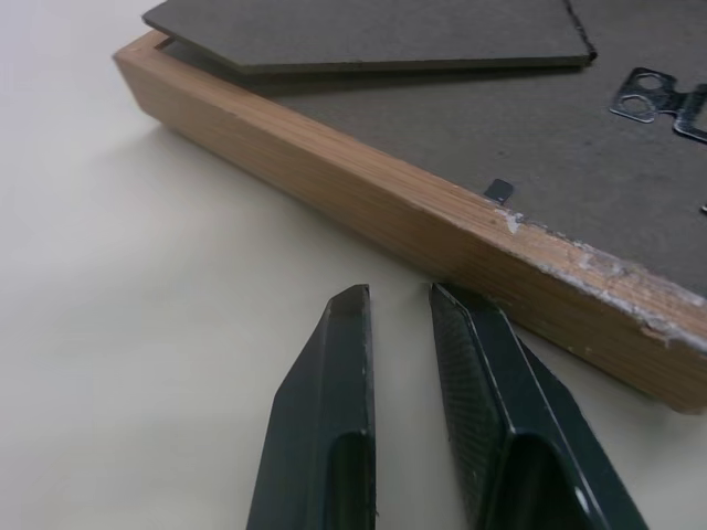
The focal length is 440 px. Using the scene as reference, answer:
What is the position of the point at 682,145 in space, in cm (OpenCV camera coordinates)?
(7.4, -2.8, 9.7)

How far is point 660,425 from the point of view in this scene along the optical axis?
89 millimetres

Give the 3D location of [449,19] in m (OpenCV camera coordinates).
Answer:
(0.026, -0.069, 0.120)

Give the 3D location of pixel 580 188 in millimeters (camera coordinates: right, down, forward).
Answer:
(48, -17, 92)

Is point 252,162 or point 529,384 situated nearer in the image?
point 529,384

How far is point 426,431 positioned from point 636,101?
0.095 metres

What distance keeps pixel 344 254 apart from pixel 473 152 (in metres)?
0.040

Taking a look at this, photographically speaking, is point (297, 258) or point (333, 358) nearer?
point (333, 358)

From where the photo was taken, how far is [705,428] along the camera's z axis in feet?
0.290

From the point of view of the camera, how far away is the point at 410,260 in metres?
0.099

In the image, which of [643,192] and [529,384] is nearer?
[529,384]

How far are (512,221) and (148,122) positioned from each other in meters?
0.124

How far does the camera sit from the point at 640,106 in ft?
0.346

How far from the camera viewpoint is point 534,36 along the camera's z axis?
4.56 inches

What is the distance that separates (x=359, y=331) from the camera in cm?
7.7

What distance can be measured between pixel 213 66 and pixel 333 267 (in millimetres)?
62

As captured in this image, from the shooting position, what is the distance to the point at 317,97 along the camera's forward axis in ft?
0.364

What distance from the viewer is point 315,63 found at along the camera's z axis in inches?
4.06

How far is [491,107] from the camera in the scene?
0.107 metres

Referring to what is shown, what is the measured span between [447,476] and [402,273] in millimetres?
48
